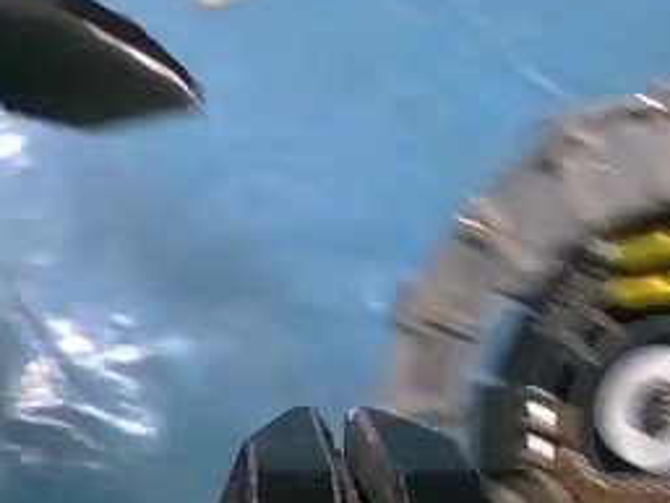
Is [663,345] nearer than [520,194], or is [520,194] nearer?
[663,345]

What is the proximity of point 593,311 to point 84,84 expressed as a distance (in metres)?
0.109

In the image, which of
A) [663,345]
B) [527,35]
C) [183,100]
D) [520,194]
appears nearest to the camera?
[663,345]

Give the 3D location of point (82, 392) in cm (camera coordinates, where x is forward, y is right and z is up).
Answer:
(25.3, -6.4, -3.6)

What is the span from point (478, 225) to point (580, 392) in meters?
0.033

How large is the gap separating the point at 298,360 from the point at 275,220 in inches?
2.04

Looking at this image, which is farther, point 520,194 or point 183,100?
point 183,100

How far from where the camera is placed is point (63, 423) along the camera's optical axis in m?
0.247

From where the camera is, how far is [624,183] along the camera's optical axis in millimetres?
145

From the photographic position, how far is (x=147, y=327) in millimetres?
262

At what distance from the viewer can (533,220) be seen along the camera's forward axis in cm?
15.4

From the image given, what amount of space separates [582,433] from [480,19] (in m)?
0.202

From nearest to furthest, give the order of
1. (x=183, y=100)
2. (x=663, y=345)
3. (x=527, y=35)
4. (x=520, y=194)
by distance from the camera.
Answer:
(x=663, y=345) < (x=520, y=194) < (x=183, y=100) < (x=527, y=35)

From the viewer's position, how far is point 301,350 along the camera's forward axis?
241 millimetres

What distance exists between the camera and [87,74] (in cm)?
19.8

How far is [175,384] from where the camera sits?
0.805ft

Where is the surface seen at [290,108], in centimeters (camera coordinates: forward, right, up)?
(31.2, -1.4, 4.2)

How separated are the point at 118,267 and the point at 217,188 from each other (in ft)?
0.119

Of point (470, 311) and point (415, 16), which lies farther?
point (415, 16)

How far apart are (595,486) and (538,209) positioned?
42mm

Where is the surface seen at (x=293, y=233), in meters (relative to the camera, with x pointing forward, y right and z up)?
(0.271, -0.011, 0.004)

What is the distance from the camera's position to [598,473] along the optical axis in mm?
132

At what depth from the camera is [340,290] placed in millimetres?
251
